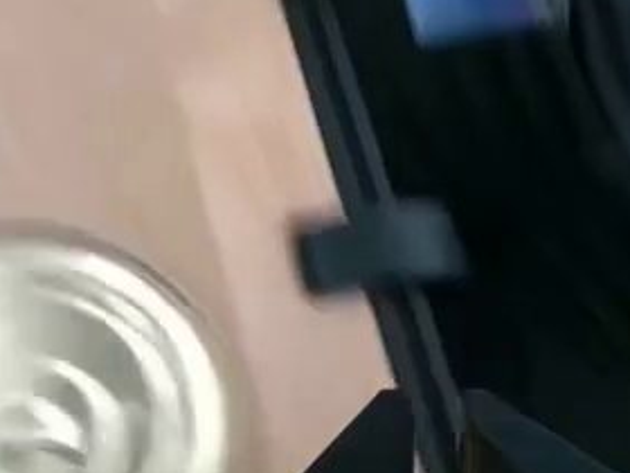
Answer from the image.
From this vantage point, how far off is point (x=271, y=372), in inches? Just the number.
8.7
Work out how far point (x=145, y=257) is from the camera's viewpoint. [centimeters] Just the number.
22.3
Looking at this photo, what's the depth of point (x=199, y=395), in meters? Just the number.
0.211
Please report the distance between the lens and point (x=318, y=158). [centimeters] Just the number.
25.8
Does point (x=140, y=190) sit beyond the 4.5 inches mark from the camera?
Yep
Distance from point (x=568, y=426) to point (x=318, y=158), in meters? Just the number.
0.277
